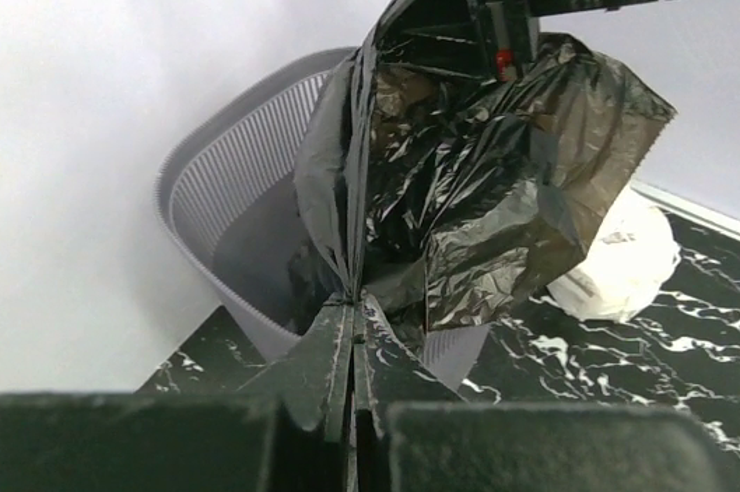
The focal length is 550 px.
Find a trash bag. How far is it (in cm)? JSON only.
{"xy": [625, 270], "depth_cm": 55.4}
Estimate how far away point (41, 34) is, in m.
0.364
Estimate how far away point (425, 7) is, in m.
0.268
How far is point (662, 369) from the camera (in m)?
0.581
